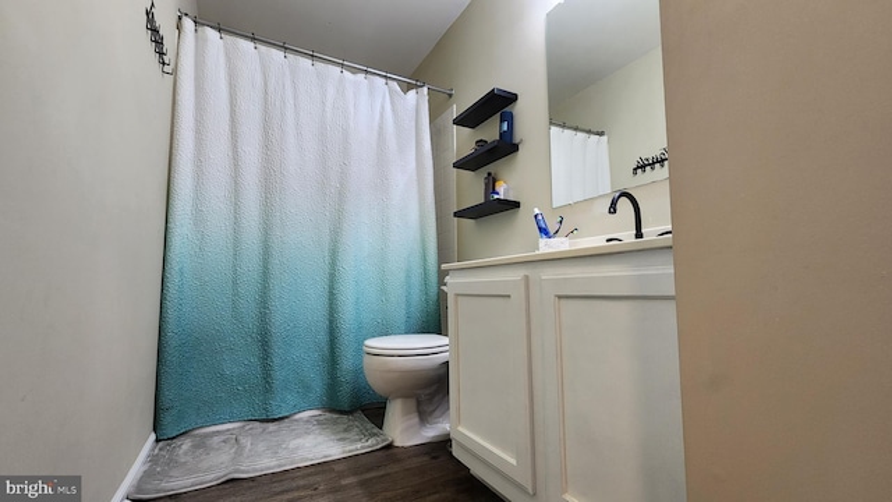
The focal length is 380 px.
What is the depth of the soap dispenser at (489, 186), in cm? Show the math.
Edges: (489, 171), (489, 200)
Real span: about 14.4 cm
Span in the image = 200 - 171 = 29 px
Depth = focal length * real span / span in the image = 380 * 14.4 / 29 = 188.7 cm
